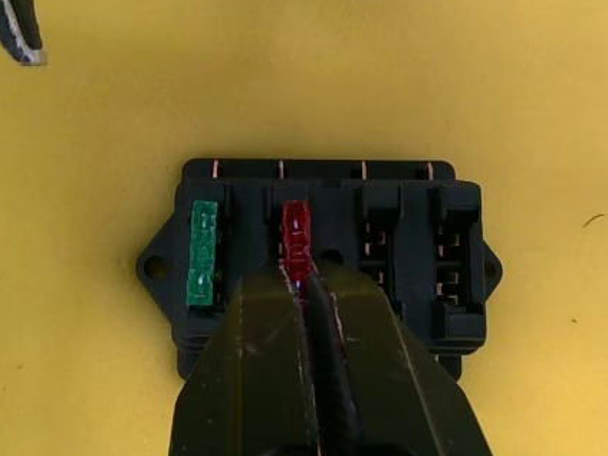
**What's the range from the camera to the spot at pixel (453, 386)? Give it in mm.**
68 mm from the camera.

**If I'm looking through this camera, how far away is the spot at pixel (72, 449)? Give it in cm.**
That's 11.6 cm.

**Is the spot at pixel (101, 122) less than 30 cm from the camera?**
yes

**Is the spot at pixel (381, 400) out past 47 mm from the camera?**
yes

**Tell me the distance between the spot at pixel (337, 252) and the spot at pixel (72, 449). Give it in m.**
Somewhere around 0.071 m.

